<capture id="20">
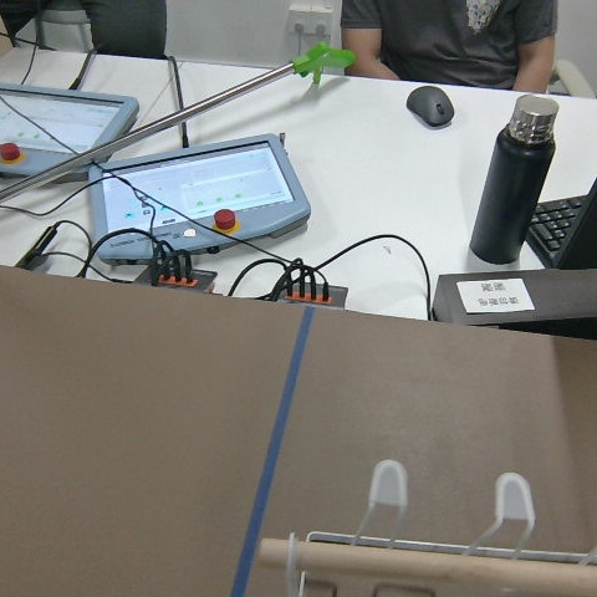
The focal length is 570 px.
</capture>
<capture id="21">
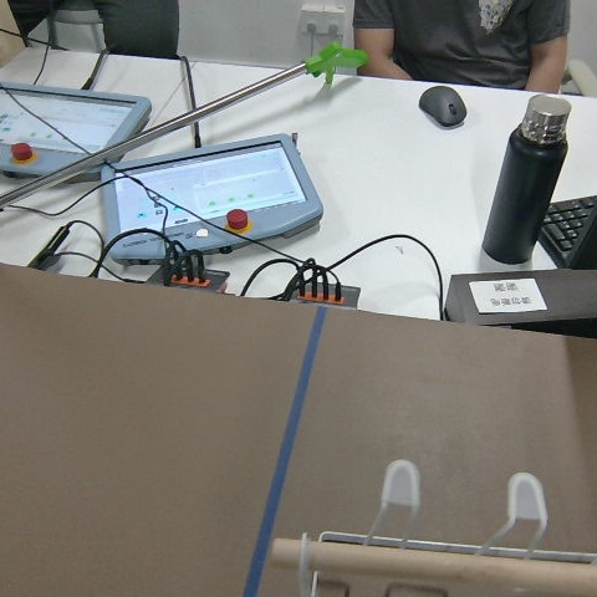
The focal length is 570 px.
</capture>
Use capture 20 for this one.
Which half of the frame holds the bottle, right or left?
right
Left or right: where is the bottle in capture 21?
right
